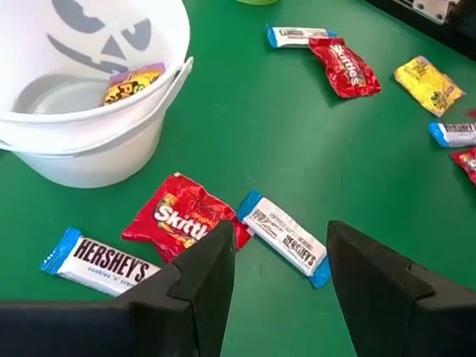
In this image, the red packet at (354, 82) sits on the gripper's right.
Lining up the fingers on the yellow candy packet at (428, 84) means moving them 0.207 metres to the right and 0.033 metres up.
The left-right offset of the white bucket at (30, 59) with respect to the end effector is 0.188 metres to the left.
Ignoring sideways offset, the white bucket at (30, 59) is ahead of the fingertips along the tool axis by 0.170 metres.
Along where the gripper points, the separation between its tips and the yellow candy packet at (428, 84) is 0.325 metres.
